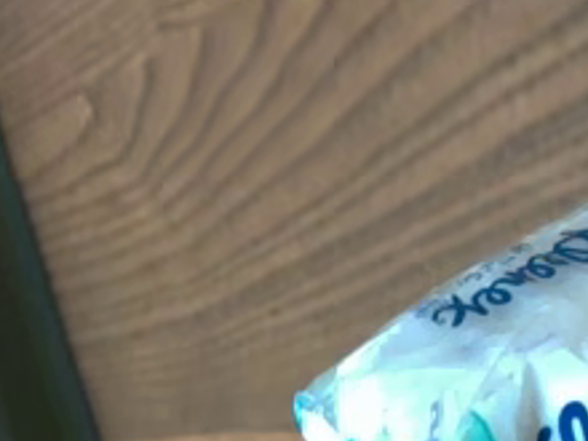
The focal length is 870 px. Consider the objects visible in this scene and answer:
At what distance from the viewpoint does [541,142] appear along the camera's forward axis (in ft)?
0.634

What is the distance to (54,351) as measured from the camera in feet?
1.167

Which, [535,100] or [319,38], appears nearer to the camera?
[535,100]

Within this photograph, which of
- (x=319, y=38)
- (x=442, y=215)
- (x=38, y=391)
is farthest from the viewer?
(x=38, y=391)

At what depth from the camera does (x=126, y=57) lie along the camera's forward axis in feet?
0.997

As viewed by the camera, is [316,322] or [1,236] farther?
[1,236]

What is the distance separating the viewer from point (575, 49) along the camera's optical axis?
0.184 meters

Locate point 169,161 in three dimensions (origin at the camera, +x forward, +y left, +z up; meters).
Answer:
(0.296, 0.037, 0.018)

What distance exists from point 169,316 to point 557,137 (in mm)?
165

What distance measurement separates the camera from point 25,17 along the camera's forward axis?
1.129 feet

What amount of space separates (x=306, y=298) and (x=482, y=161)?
7.6 cm

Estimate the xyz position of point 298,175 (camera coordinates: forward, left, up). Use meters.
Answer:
(0.254, -0.002, 0.012)

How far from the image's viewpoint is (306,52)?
0.244 m

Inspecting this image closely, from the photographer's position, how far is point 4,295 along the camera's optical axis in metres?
0.345

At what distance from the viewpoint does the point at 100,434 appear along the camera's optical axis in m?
0.359

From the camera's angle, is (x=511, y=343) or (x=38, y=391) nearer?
(x=511, y=343)

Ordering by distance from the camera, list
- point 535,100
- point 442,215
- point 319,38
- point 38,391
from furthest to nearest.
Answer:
1. point 38,391
2. point 319,38
3. point 442,215
4. point 535,100

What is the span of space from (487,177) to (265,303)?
0.093 m

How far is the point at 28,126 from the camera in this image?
1.168 ft

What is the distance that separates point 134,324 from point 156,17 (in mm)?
106

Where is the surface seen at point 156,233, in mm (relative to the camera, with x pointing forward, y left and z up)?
(308, 43, -5)

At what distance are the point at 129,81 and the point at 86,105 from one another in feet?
0.090
